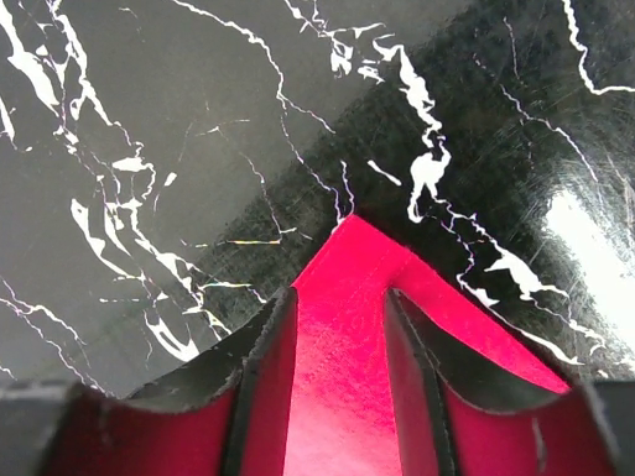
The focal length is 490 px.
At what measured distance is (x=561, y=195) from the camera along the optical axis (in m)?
0.12

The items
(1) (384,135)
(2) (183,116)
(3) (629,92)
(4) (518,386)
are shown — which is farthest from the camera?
(2) (183,116)

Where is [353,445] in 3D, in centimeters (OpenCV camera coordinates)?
(1.3, 7.3, 17.0)

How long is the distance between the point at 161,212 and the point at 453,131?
0.10 metres

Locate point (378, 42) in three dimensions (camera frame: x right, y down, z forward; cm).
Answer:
(1.6, -5.3, 13.0)

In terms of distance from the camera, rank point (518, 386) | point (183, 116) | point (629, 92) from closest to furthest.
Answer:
point (518, 386), point (629, 92), point (183, 116)

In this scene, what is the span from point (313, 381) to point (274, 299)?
0.162 ft

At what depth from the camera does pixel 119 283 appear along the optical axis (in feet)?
0.62

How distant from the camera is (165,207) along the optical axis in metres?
0.17

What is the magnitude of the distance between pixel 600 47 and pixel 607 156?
2.7cm

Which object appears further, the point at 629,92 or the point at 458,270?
the point at 458,270

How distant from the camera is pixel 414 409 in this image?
0.287 feet

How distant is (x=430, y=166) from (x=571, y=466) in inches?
4.24

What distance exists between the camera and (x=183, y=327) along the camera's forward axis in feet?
0.61

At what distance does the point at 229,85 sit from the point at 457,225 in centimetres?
8.0

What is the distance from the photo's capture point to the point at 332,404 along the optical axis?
16.7 centimetres

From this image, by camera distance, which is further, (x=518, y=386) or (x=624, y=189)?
(x=624, y=189)

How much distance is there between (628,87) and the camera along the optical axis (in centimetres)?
11.2

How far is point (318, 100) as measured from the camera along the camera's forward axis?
14.0 centimetres

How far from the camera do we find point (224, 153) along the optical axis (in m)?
0.16

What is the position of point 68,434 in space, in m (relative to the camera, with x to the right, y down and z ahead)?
(-0.017, 0.014, 0.035)

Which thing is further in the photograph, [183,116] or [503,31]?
[183,116]

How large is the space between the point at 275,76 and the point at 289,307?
0.07 metres
